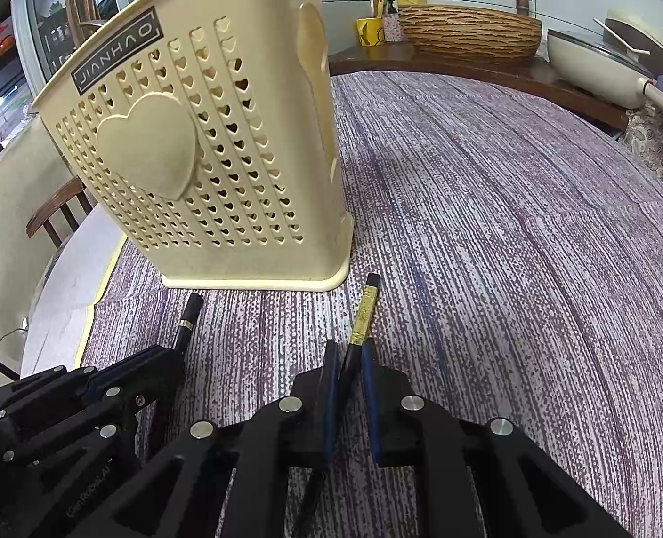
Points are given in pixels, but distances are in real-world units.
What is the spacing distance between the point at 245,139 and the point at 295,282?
83 millimetres

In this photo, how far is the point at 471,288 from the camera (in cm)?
13.6

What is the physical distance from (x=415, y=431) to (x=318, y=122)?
0.343 ft

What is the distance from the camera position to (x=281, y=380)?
12.5 centimetres

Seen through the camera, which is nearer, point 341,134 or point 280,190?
point 280,190

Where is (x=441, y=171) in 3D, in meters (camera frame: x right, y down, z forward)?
(0.083, -0.075, 0.201)

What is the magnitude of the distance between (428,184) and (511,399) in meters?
0.153

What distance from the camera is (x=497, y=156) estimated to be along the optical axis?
0.682 feet

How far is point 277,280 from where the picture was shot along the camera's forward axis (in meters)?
0.156

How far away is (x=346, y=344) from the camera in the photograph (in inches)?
5.17

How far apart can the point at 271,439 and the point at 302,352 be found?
2.73 inches

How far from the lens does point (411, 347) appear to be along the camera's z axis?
12.4cm

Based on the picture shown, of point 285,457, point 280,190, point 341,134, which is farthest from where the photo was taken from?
point 341,134

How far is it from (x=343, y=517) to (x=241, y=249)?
0.129 meters

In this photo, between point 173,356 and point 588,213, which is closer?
point 173,356

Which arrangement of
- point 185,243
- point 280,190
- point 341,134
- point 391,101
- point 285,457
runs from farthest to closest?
point 391,101 → point 341,134 → point 185,243 → point 280,190 → point 285,457

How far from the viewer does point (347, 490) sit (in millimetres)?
90

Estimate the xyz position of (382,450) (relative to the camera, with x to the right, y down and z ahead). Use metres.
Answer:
(0.012, 0.046, 0.063)

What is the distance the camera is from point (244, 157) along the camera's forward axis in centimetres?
9.6

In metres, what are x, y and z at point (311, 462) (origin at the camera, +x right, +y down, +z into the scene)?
(-0.006, 0.051, 0.064)

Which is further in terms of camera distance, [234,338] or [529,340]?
[234,338]

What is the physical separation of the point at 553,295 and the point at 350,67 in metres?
0.682

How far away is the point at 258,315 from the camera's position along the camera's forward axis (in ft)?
0.492
